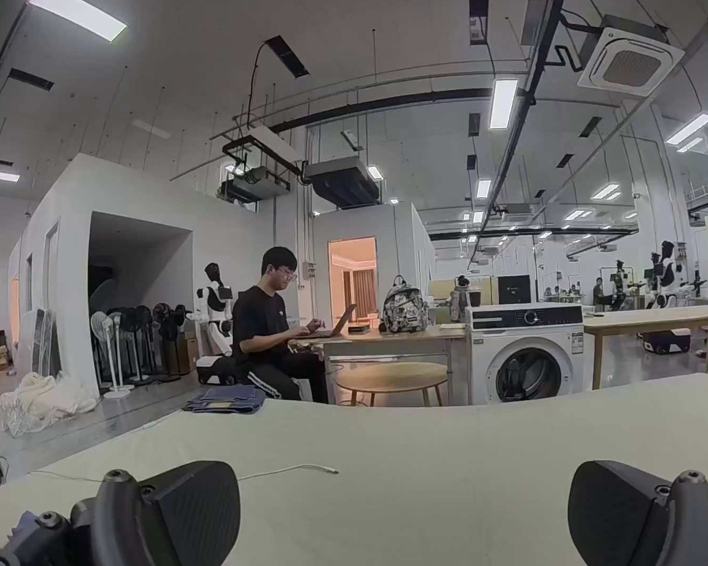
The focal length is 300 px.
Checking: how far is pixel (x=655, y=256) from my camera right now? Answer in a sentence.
The distance from the camera to pixel (x=655, y=256) is 325 cm.
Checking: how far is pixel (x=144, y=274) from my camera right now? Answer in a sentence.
The distance from the camera to pixel (x=144, y=274) is 511 cm.
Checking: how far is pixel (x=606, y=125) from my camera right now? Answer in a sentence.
The distance from the camera to pixel (x=606, y=125) is 503 cm.
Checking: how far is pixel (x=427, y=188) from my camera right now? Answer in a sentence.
The distance from the camera to pixel (x=427, y=188) is 839 cm.
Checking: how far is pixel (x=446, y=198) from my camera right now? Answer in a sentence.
The distance from the camera to pixel (x=446, y=198) is 821 cm.
